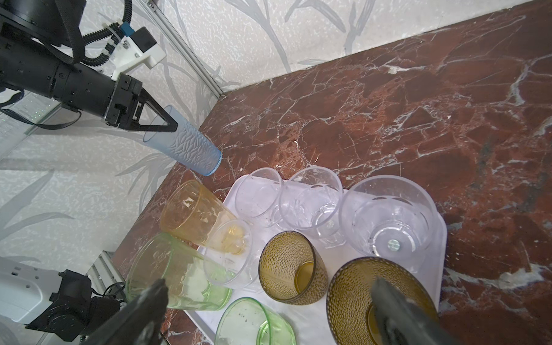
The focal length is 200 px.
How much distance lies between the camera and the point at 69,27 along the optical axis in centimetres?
23.0

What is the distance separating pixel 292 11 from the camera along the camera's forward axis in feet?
1.849

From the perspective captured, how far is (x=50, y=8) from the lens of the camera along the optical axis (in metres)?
0.216

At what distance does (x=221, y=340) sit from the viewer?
232 mm

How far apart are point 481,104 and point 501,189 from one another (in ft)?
0.441

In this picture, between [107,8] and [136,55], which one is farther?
[107,8]

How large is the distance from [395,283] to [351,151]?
0.226 metres

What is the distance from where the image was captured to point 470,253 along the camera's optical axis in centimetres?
23.0

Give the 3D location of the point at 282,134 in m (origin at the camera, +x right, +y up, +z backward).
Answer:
(0.016, 0.089, -0.517)

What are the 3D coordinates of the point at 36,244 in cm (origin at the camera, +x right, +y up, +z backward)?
(-68.4, -19.2, -55.7)

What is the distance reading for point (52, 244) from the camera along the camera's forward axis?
1.905ft

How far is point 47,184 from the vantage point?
1.853 feet

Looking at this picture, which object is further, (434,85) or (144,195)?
(144,195)

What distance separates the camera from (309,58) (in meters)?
0.652

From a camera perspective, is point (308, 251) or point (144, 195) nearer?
point (308, 251)

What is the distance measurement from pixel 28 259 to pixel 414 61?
107.3 cm

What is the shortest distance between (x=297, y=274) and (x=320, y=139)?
10.01 inches
